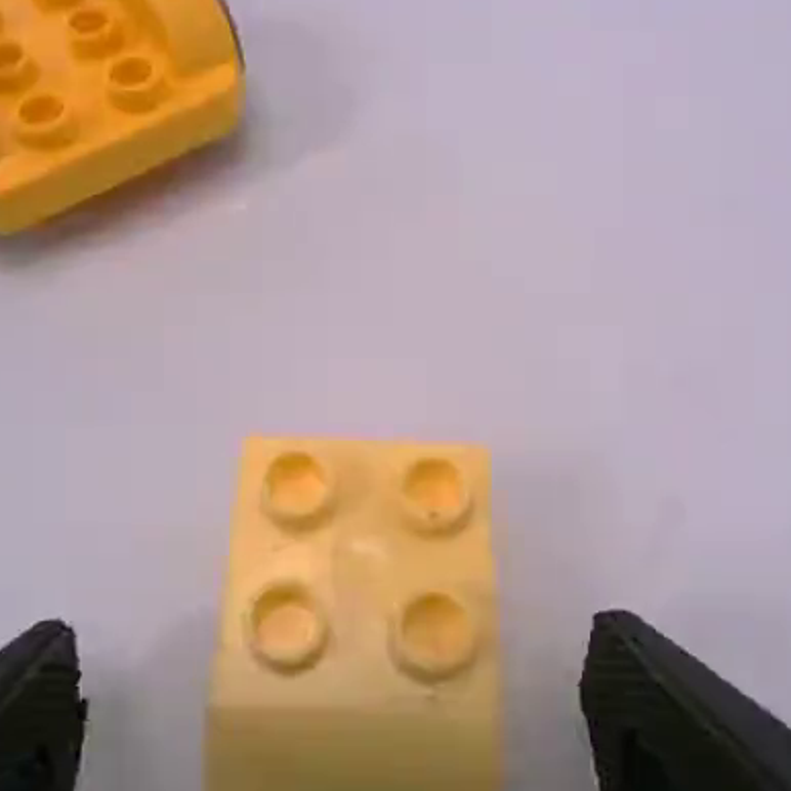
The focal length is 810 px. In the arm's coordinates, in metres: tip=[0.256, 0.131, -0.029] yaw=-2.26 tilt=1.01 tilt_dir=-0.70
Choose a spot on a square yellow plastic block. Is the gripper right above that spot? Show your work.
Square yellow plastic block: pixel (353, 732)
Going straight down, the gripper lands at: (336, 662)
Error right in the image ≈ 0.001 m
Error up in the image ≈ -0.009 m
Image right, in the arm's axes = (cos(yaw), sin(yaw)) = (cos(-2.26), sin(-2.26)) = (-0.636, -0.772)
Image up, in the arm's axes = (-sin(yaw), cos(yaw)) = (0.772, -0.636)
Move = error right · image right + error up · image up = 0.001 · (-0.636, -0.772) + (-0.009) · (0.772, -0.636) = (-0.008, 0.005) m
Goal = tip + move = (0.256, 0.131) + (-0.008, 0.005) = (0.248, 0.136) m
Length of the move = √((-0.008)² + 0.005²) = 0.009 m
Lined up (within 0.02 m)? 0.009 < 0.02, so yes
